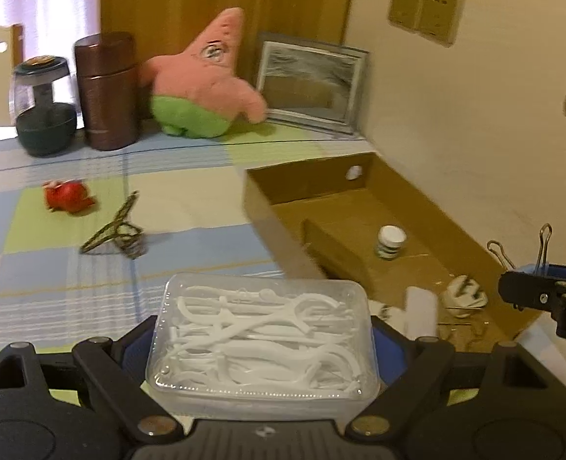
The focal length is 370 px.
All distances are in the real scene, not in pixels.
Q: distance between point (338, 260) and point (202, 382)? Tell me briefly.
That's roughly 264 mm.

Say how far the pink star plush at (206, 83) is from the red toy at (69, 198). Tell me briefly.
They're about 287 mm apart.

Which is nearer to us in this shot, the brown canister at (106, 90) or the red toy at (69, 198)? Tell me briefly.
It looks like the red toy is nearer.

For this photo, is the open cardboard box at (417, 210) or point (68, 281) closer to the camera? Tell me briefly.
That would be point (68, 281).

Which object has the greater depth, point (428, 30) or point (202, 382)? Tell me briefly.
It's point (428, 30).

Depth estimate for the pink star plush at (206, 83), please. Tell me briefly.
Around 555 mm.

Is point (338, 260) further away from the camera than the dark jar at (42, 117)? Return a boolean.
false

